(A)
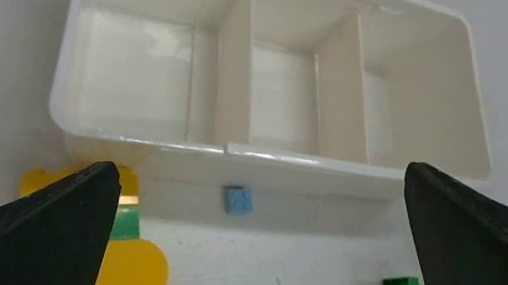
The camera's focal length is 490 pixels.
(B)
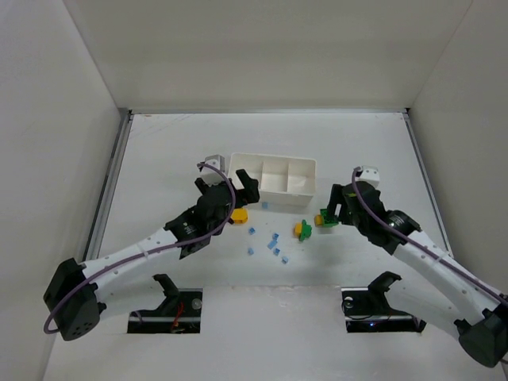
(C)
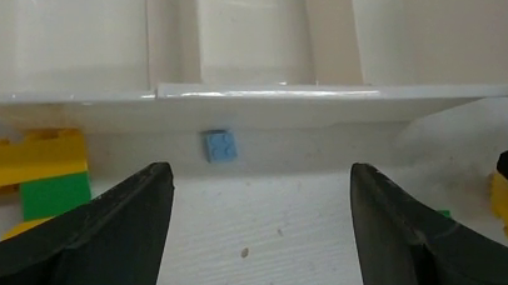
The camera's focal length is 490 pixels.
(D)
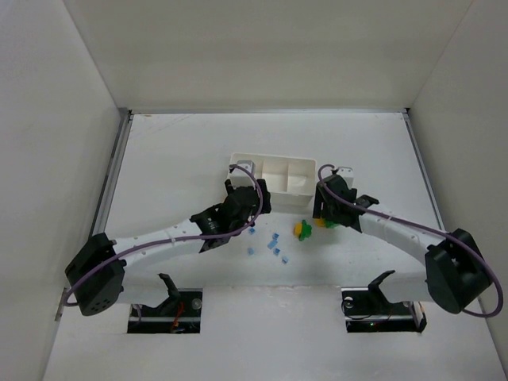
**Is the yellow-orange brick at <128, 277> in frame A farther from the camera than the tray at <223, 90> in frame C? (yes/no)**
Yes.

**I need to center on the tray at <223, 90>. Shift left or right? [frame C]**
Left.

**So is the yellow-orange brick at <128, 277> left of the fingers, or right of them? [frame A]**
Left.

